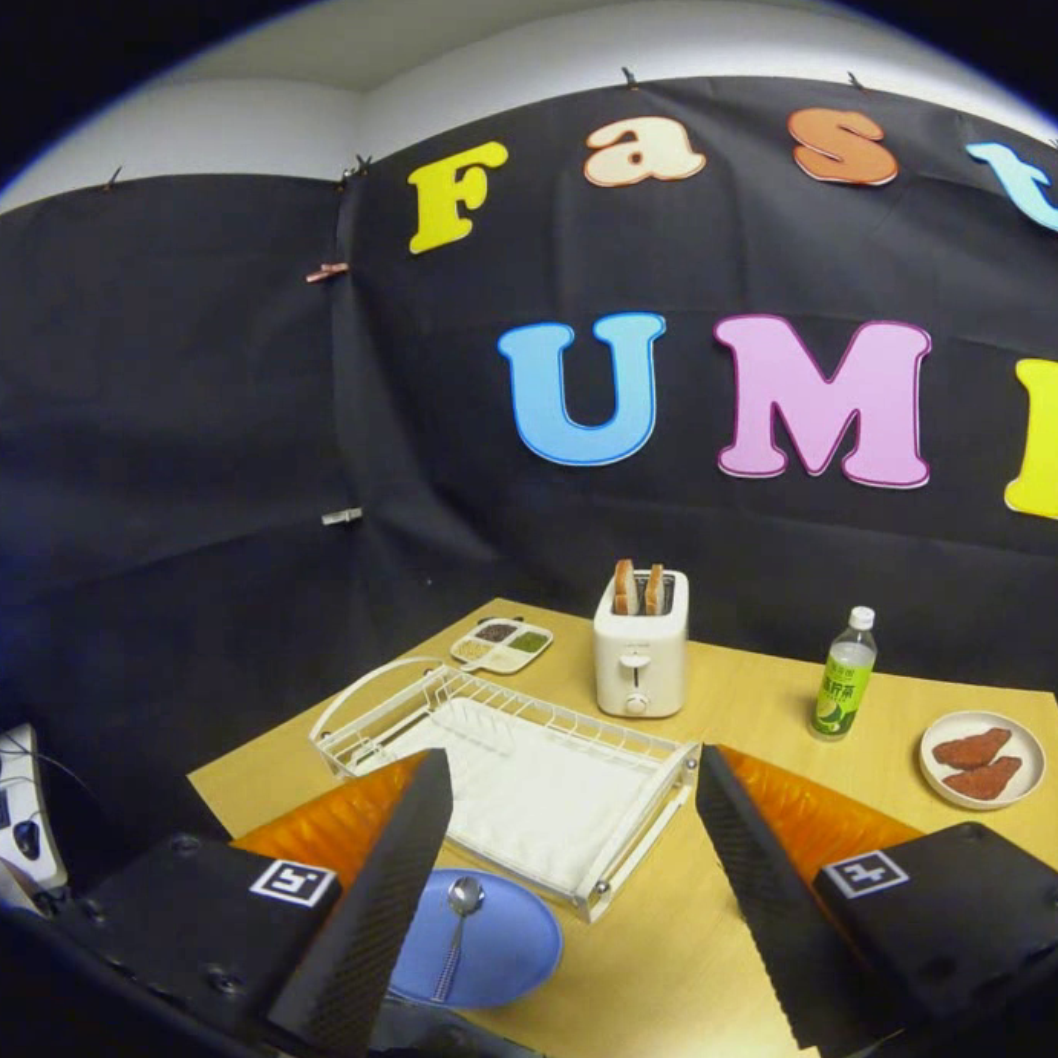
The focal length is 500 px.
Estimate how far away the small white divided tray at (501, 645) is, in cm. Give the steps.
Real span ≈ 17.4 cm
Edges: (450, 646), (548, 646)
Span in pixels = 548 − 450 = 98 px
Depth = focal length × real span ÷ span in pixels = 500 × 17.4 ÷ 98 = 88.8 cm
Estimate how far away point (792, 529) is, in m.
0.770
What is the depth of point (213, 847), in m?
0.064
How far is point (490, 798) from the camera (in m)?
0.506
